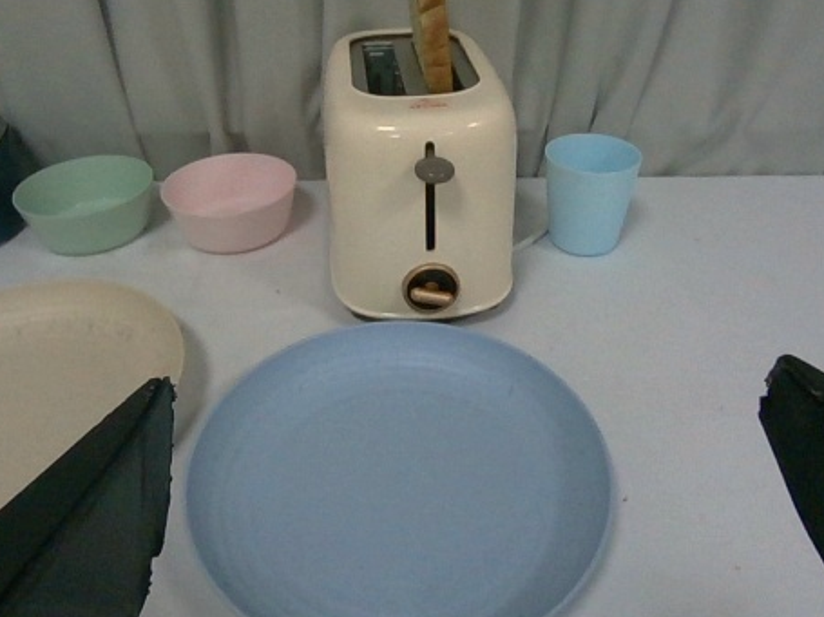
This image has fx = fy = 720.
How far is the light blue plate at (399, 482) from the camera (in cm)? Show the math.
Real size: about 22.4 cm
Edges: (187, 484), (613, 484)
Size in the image = 613 - 187 = 426 px
Depth = focal length * real size / size in the image = 720 * 22.4 / 426 = 37.9 cm
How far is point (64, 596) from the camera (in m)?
0.073
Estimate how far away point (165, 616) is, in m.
0.342
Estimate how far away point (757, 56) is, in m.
0.626
